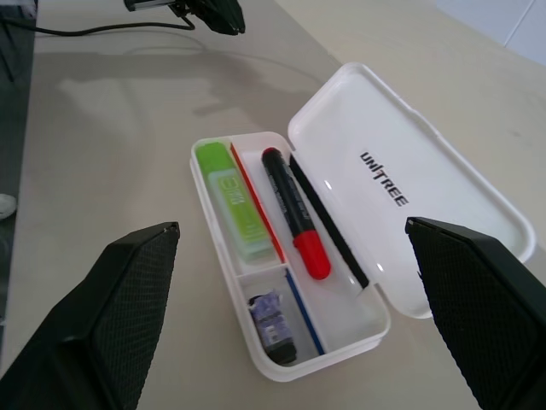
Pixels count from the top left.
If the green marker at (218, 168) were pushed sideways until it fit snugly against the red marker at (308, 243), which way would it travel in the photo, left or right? Right
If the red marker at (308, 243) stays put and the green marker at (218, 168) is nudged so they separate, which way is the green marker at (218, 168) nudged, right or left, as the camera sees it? Left
